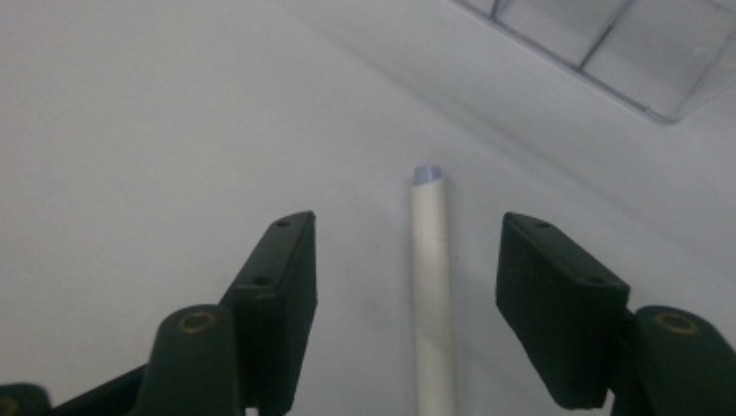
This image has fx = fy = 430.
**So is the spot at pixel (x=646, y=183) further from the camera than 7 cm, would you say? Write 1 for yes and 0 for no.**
1

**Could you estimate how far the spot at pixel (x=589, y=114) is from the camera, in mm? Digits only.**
169

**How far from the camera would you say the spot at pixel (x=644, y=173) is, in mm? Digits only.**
162

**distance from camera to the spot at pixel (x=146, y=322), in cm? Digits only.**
15.7

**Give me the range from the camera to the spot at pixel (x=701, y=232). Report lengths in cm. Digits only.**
15.6

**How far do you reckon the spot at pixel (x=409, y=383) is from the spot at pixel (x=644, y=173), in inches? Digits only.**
4.6

